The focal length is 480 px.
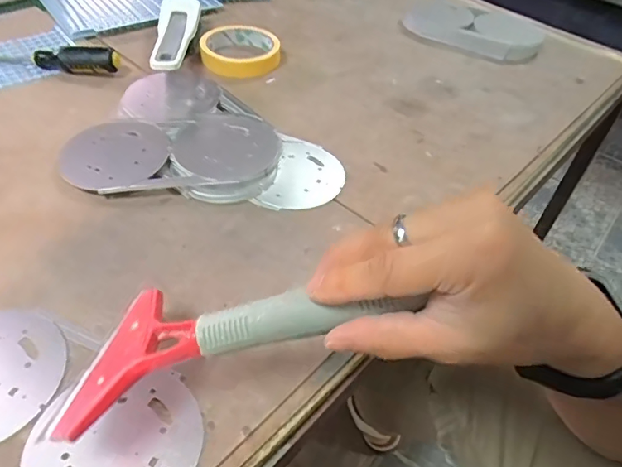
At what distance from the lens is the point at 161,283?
35.5 centimetres

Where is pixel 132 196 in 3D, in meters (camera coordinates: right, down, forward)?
(-0.155, -0.032, 0.418)

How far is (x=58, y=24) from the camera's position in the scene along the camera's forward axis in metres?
0.63

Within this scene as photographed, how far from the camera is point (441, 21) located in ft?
2.21

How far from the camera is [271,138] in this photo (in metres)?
0.48

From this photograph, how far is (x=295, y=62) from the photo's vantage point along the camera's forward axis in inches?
23.48

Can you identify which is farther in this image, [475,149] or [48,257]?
[475,149]

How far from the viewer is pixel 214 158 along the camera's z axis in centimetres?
44.4

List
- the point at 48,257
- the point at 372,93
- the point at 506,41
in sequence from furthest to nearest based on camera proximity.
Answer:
the point at 506,41 → the point at 372,93 → the point at 48,257

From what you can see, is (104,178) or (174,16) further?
(174,16)

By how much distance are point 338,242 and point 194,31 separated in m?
0.36

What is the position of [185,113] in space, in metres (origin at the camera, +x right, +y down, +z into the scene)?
(-0.129, -0.122, 0.492)

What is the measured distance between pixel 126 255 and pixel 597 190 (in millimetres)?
1629

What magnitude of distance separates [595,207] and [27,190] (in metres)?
1.61

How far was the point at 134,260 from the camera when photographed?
36.8cm

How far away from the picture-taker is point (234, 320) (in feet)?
0.80

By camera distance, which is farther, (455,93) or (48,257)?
(455,93)

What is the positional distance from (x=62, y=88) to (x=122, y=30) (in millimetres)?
149

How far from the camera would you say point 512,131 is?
52.2cm

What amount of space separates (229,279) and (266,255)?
0.04m

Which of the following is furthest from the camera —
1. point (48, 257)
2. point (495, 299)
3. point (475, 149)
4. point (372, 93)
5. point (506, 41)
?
point (506, 41)

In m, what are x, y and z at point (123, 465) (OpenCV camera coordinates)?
(-0.104, 0.129, 0.266)

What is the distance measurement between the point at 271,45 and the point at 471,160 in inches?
11.71
